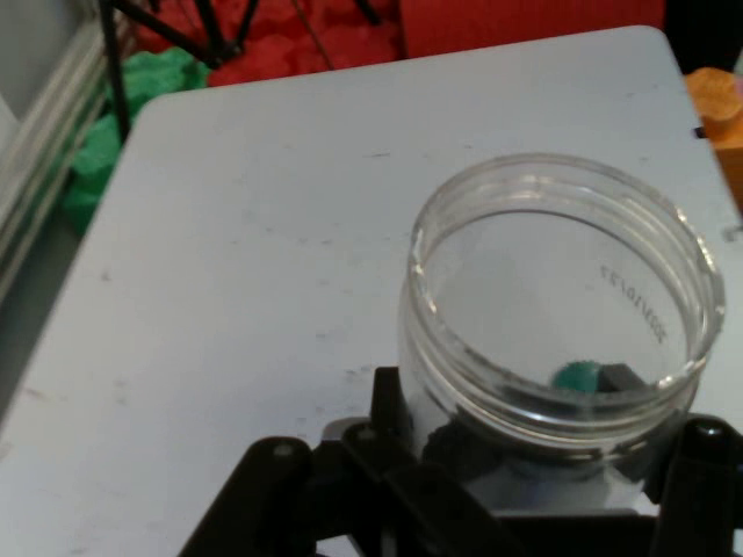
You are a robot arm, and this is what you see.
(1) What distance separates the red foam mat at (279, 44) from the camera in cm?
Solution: 98.4 cm
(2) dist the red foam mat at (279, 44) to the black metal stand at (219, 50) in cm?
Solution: 8.2 cm
